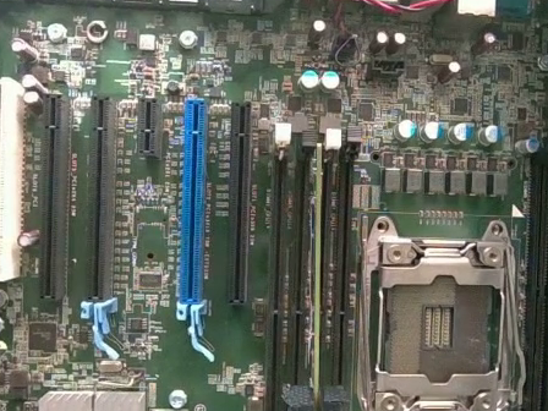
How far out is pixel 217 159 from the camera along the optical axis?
22.3cm

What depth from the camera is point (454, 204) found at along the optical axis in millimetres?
226

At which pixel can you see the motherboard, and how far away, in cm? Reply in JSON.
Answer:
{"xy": [146, 71], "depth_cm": 22.3}

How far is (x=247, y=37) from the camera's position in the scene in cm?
22.5

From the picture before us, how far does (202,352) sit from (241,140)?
94 millimetres

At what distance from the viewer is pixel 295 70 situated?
0.738ft

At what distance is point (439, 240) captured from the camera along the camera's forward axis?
0.225 m

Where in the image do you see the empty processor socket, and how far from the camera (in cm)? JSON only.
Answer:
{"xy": [436, 325], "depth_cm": 22.4}

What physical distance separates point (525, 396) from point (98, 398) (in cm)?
19.8

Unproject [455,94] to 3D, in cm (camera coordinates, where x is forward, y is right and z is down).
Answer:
(22.7, 8.7, -5.3)

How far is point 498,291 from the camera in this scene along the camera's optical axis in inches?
8.84

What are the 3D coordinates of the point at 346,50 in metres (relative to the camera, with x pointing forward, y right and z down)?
(0.222, 0.034, -0.071)

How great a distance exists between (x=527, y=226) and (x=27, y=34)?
0.249 metres

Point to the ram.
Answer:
(318, 277)

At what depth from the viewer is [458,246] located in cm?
22.3

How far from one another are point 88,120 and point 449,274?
17.9 centimetres

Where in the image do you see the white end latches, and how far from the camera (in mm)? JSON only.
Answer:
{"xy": [330, 137], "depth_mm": 206}

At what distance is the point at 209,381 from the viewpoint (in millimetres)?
220
